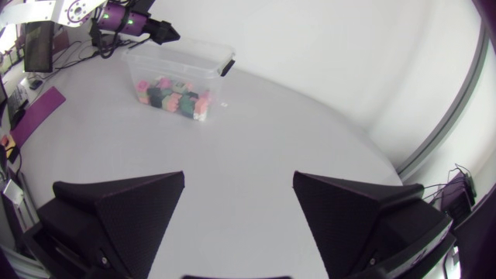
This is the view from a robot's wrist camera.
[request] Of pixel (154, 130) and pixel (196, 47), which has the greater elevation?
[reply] Pixel (196, 47).
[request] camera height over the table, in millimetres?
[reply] Approximately 347 mm.
